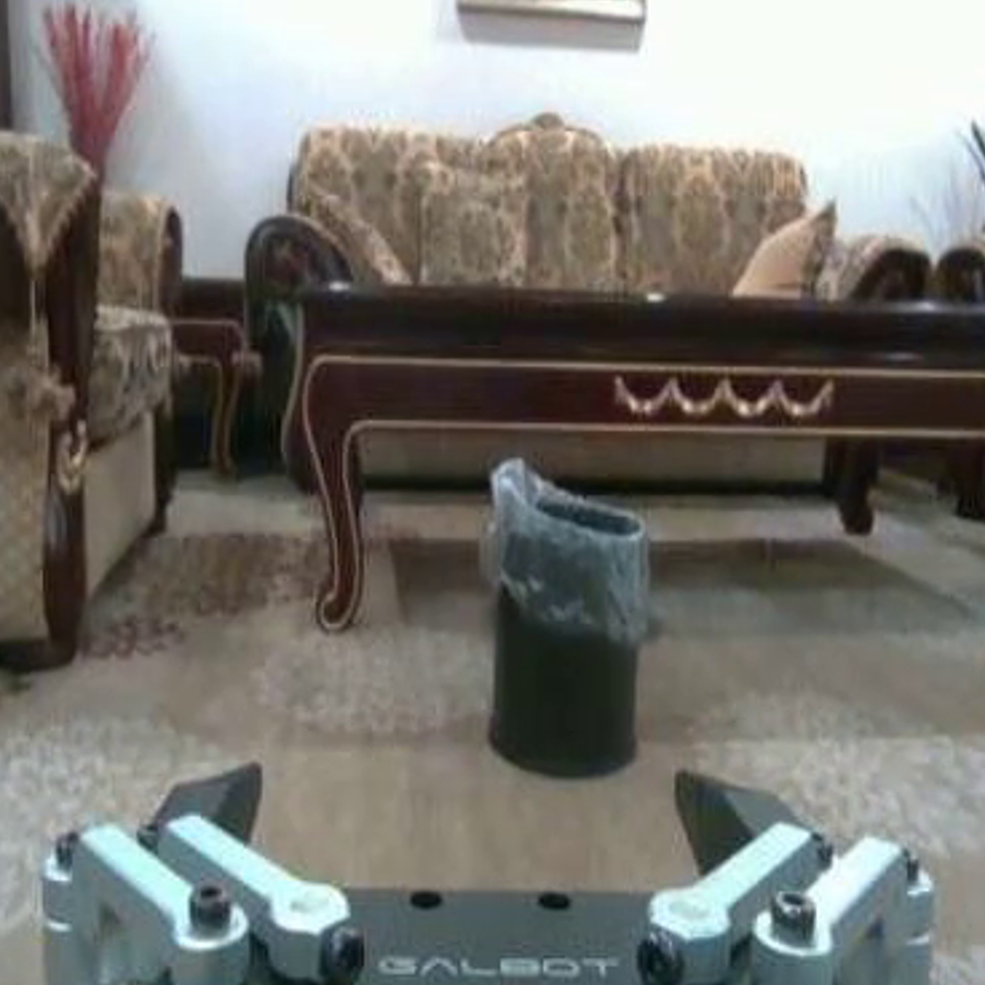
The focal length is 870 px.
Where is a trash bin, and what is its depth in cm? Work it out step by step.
Pixel: (566, 568)
Edge pixels: (496, 618), (646, 618)
Size in the image = 646 − 496 = 150 px
Actual size ≈ 20.8 cm
Distance = focal length × actual size ÷ size in the image = 870 × 20.8 ÷ 150 = 120.6 cm
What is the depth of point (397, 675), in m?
1.519
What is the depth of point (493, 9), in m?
3.514
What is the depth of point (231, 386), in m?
2.779
